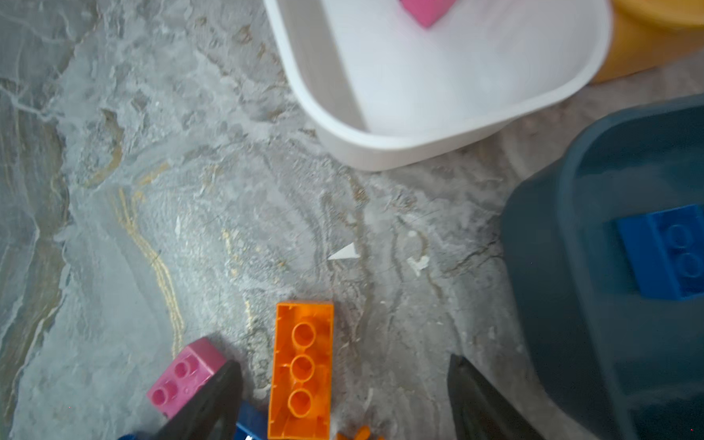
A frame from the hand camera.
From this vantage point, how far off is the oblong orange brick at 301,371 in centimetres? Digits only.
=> 14.5
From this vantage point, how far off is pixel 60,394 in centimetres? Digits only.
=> 15.1
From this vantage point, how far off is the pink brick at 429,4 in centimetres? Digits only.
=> 18.3
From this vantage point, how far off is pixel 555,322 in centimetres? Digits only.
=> 13.2
